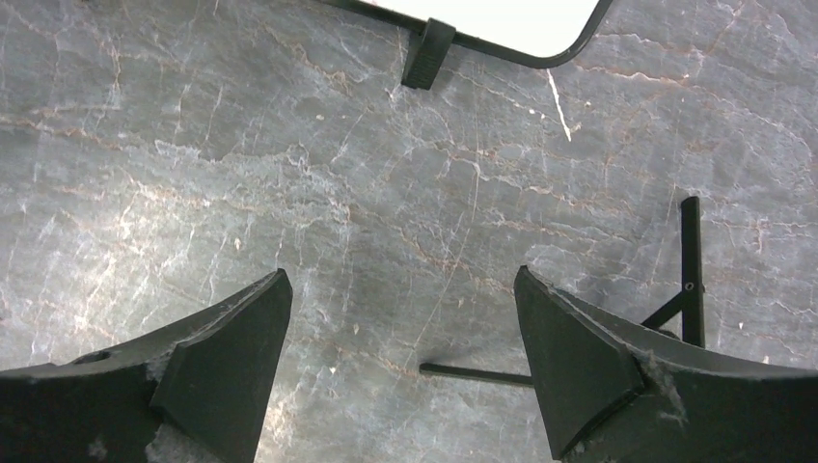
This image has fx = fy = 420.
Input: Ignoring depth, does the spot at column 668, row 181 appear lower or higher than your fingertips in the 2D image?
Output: higher
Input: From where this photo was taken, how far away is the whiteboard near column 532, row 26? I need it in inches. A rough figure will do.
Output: 8 in
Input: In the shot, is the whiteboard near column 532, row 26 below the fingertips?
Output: no
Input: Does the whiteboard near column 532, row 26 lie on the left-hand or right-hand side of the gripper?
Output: right
